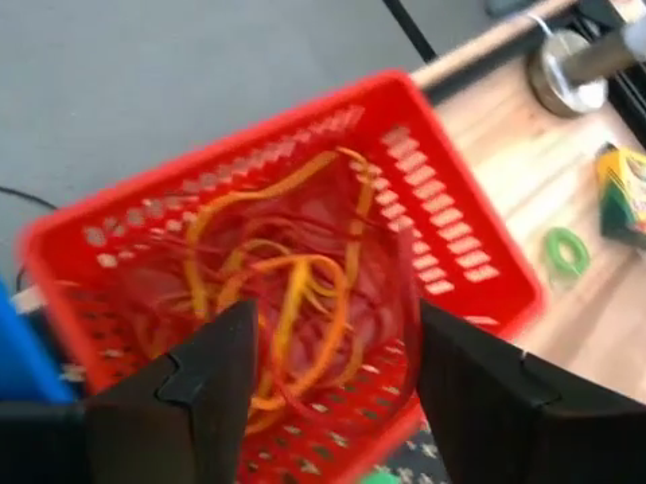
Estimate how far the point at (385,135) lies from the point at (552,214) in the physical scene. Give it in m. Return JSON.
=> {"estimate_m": 0.343}
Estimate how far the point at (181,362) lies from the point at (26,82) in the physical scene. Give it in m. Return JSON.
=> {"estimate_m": 1.368}
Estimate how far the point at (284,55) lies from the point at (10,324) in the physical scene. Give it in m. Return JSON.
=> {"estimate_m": 1.462}
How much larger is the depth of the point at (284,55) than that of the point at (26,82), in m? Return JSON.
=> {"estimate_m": 0.316}
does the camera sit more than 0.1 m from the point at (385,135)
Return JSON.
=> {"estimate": true}
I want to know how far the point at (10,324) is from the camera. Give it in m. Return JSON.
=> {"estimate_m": 0.108}
